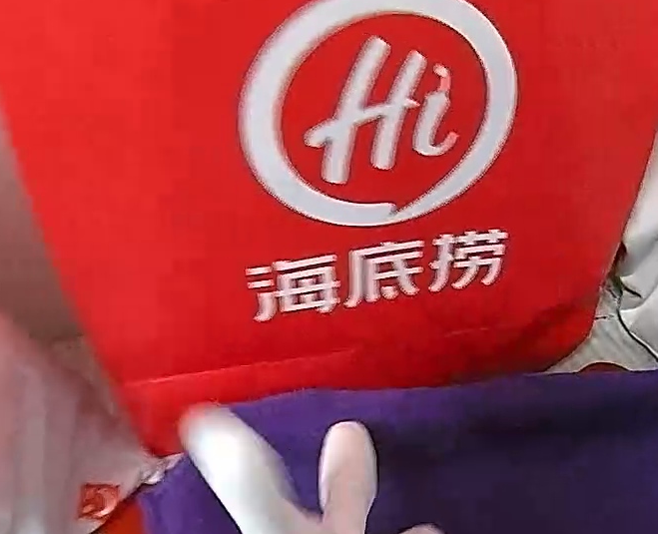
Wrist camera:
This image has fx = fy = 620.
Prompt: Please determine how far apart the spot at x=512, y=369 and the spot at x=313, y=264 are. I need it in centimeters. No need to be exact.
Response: Around 12 cm.

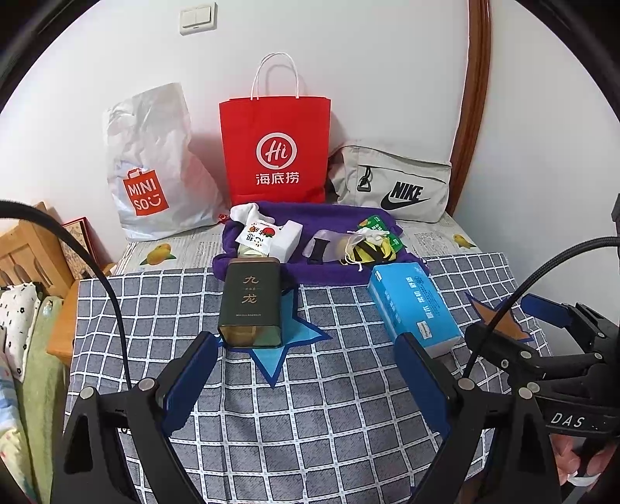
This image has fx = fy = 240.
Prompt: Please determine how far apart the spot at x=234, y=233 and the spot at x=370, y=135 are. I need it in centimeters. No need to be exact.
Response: Around 47 cm.

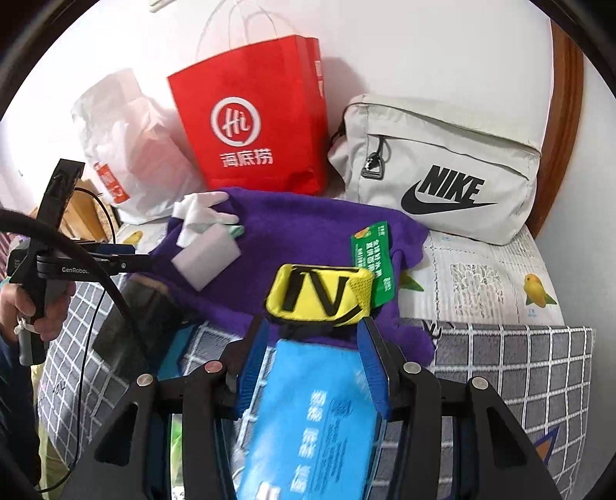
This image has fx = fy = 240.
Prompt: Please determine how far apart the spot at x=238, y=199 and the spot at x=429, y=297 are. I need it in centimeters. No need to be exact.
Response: Around 33 cm.

